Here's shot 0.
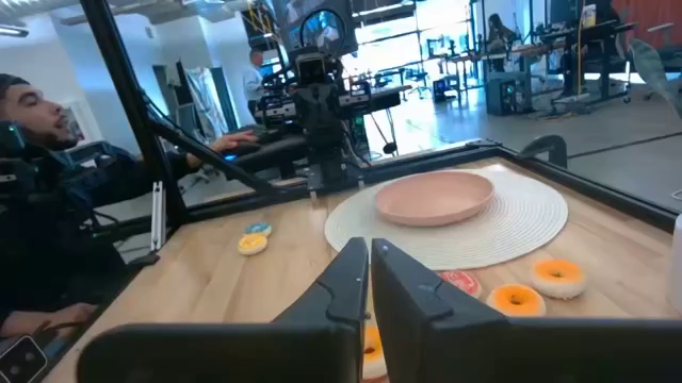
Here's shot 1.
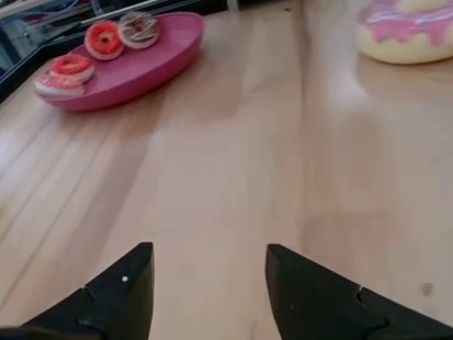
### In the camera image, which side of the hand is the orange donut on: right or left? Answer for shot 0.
right

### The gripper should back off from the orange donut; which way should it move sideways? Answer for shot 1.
right

